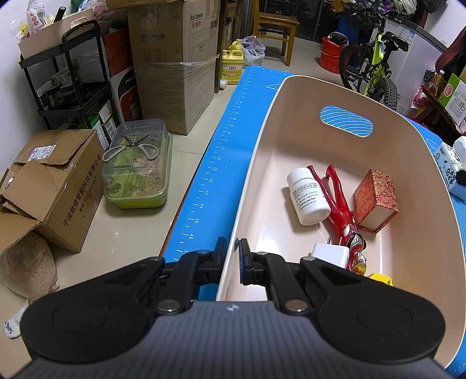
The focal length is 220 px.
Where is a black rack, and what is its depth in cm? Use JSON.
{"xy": [80, 108], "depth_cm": 58.7}
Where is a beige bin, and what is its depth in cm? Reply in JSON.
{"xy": [397, 255], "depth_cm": 20.2}
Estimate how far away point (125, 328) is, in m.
0.045
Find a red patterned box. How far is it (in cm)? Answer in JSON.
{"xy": [376, 207], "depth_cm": 20.4}
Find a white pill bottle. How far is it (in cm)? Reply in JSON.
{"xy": [311, 205], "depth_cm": 21.5}
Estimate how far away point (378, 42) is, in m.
0.801
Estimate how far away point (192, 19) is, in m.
0.587
